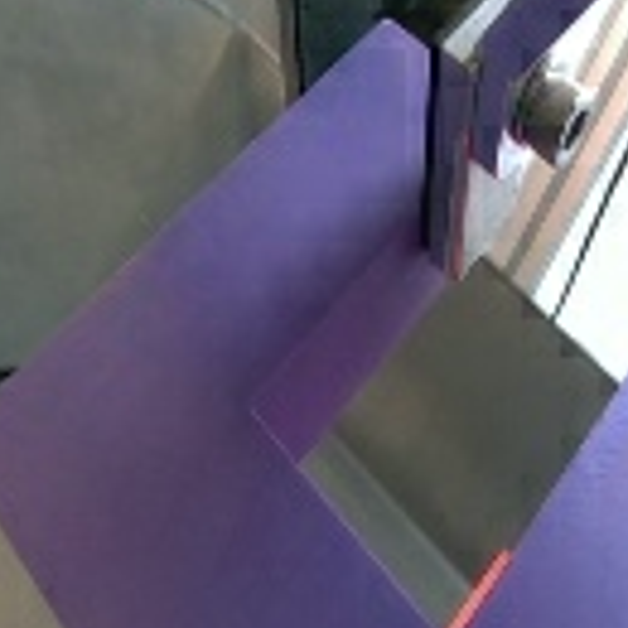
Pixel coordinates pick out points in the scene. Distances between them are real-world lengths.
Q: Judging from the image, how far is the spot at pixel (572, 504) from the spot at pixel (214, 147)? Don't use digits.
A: Forty-six centimetres
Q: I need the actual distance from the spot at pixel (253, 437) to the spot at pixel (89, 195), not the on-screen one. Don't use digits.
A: Thirty-one centimetres
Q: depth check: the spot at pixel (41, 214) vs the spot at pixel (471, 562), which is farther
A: The spot at pixel (471, 562)
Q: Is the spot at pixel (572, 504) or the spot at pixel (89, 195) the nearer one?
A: The spot at pixel (572, 504)
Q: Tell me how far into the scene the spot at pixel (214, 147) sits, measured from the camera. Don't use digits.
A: Fifty-seven centimetres
